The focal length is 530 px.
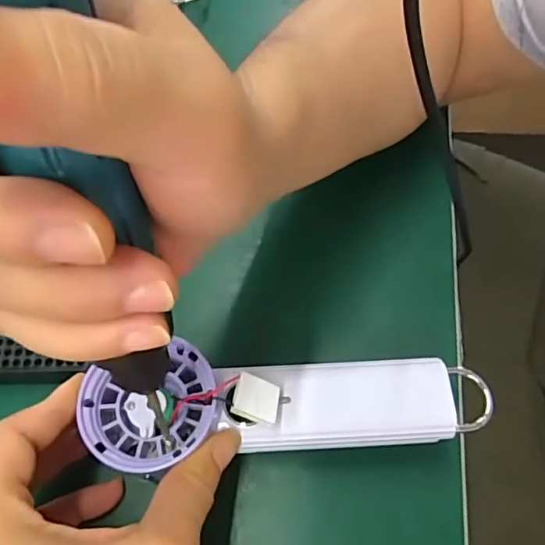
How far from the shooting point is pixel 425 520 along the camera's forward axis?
0.857ft

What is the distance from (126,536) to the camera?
0.196 metres

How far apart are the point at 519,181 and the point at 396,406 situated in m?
0.373

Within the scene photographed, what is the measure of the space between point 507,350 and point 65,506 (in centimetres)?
38.5

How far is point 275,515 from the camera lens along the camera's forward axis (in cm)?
26.6

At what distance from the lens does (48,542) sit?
182mm

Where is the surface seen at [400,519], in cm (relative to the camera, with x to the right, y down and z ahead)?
(6.3, 12.2, 26.2)

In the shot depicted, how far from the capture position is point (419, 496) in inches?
10.40

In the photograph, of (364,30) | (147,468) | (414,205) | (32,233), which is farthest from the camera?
(414,205)

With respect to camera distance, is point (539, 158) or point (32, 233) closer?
point (32, 233)

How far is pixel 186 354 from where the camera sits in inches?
10.05

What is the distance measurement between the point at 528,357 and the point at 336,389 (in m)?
0.290

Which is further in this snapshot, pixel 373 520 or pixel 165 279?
pixel 373 520

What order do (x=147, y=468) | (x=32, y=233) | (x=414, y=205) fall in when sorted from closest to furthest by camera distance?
(x=32, y=233) < (x=147, y=468) < (x=414, y=205)

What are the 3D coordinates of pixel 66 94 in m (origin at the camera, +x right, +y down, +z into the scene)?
(-0.033, -0.029, 0.085)

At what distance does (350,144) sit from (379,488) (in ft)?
0.582

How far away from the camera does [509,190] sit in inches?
20.77

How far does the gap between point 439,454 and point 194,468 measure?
12.6cm

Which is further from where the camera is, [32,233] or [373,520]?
[373,520]

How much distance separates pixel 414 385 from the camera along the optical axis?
25.8 cm

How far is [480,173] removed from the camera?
0.536 metres

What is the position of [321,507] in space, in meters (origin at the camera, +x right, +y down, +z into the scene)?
(0.025, 0.118, 0.266)
